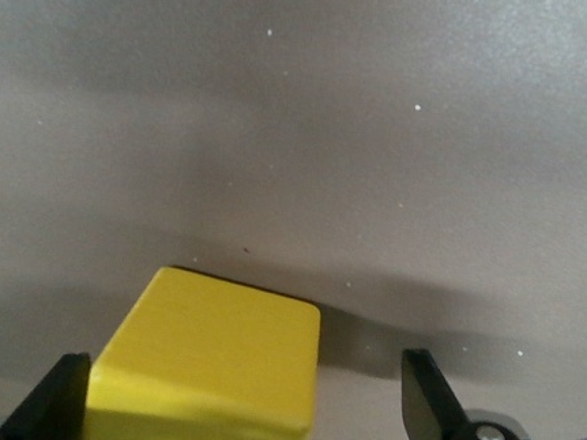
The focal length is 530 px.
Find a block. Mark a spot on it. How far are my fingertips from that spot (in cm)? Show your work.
Where the fingertips would meet: pixel (247, 361), depth ≈ 16.4 cm
Block: pixel (202, 402), depth ≈ 11.8 cm
Forward = object depth − fingertip depth = 11.8 − 16.4 = -4.6 cm
Right of the fingertips ≈ -0.7 cm
Down from the fingertips ≈ -0.7 cm
Distance = √(forward² + right² + down²) = √((-4.6)² + (-0.7)² + (-0.7)²) = 4.7 cm
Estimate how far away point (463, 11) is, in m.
0.13
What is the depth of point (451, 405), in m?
0.12
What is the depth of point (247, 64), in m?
0.14
